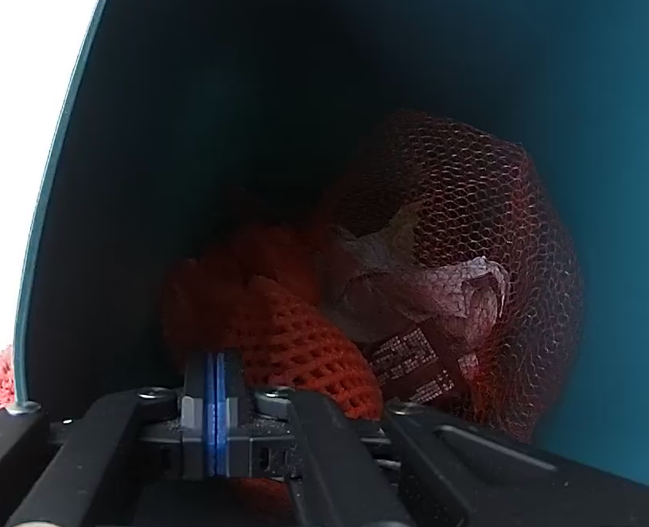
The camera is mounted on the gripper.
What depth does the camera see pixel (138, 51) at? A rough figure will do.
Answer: I'd estimate 0.17 m.
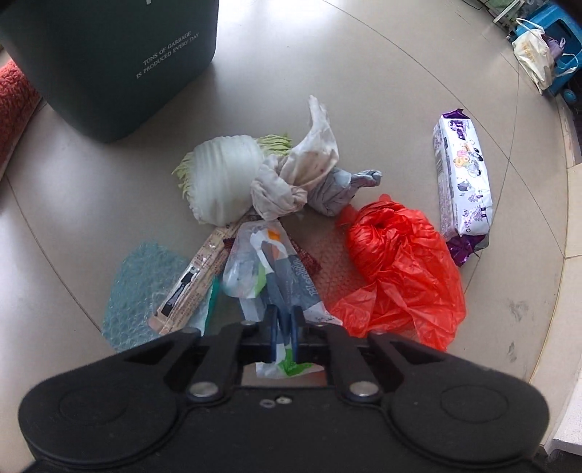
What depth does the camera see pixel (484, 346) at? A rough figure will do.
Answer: I'd estimate 0.27 m.
